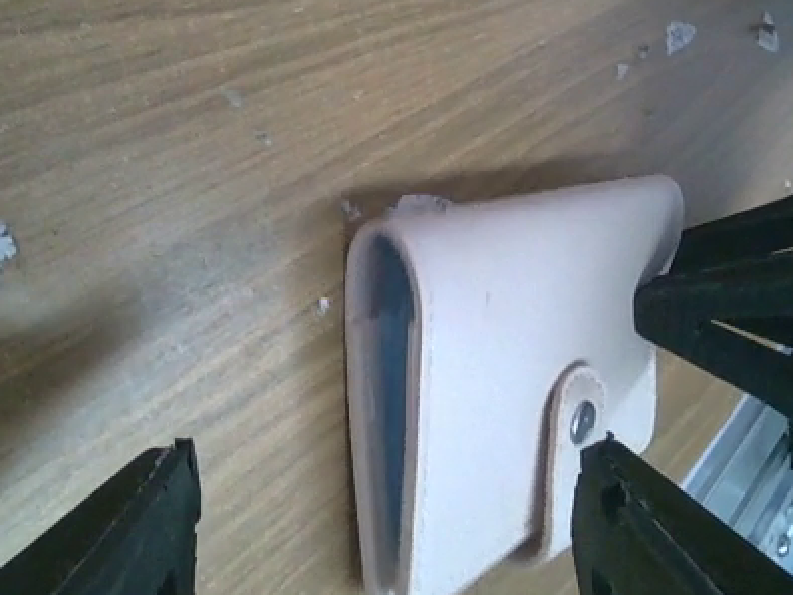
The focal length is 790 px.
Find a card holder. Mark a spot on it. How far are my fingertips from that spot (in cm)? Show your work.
Where the fingertips would meet: at (384, 494), depth ≈ 9.5 cm
Card holder: at (512, 364), depth ≈ 15.4 cm
Forward = object depth - fingertip depth = 15.4 - 9.5 = 5.9 cm
Right of the fingertips ≈ 2.5 cm
Down from the fingertips ≈ -0.4 cm
Distance = √(forward² + right² + down²) = √(5.9² + 2.5² + (-0.4)²) = 6.4 cm
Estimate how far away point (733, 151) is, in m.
0.258
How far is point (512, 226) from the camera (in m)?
0.154
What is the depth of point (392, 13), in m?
0.145
